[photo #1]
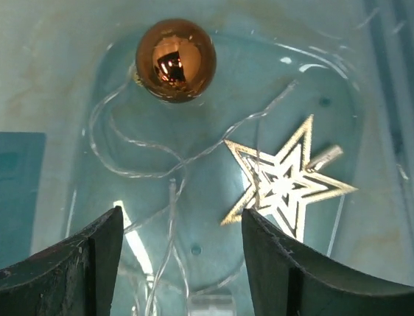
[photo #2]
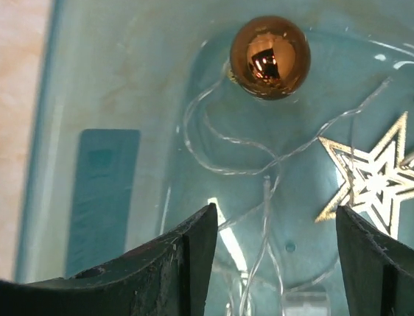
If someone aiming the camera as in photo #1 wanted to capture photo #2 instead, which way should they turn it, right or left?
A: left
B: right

A: left

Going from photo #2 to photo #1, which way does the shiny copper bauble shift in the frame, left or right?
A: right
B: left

B: left

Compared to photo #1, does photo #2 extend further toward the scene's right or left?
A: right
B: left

B: left

